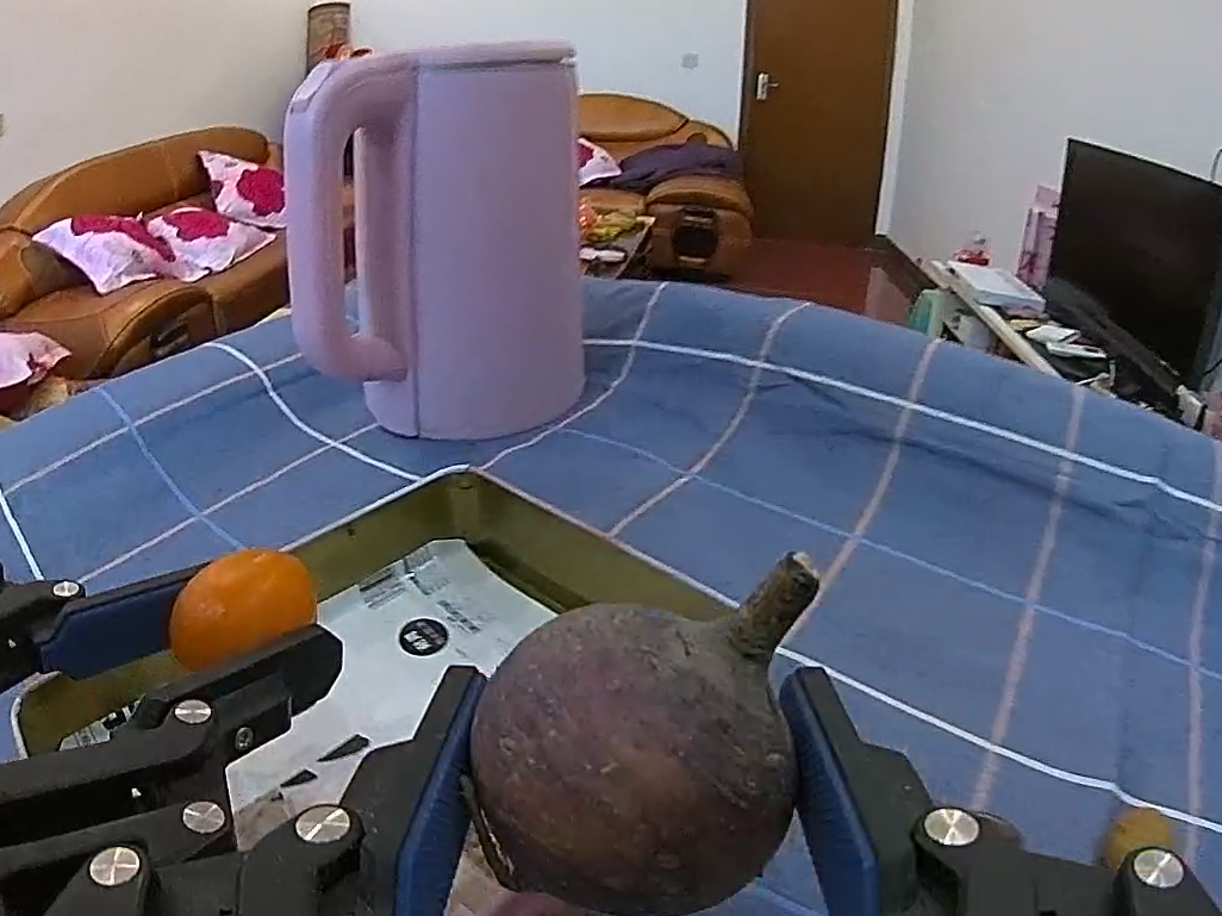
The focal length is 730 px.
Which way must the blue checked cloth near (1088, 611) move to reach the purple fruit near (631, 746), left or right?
left
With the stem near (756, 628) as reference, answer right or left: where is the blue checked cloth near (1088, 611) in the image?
right
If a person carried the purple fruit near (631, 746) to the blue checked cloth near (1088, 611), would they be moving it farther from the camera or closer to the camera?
farther
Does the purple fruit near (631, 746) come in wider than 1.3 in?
yes
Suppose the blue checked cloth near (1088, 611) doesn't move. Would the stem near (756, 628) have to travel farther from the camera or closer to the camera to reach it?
farther
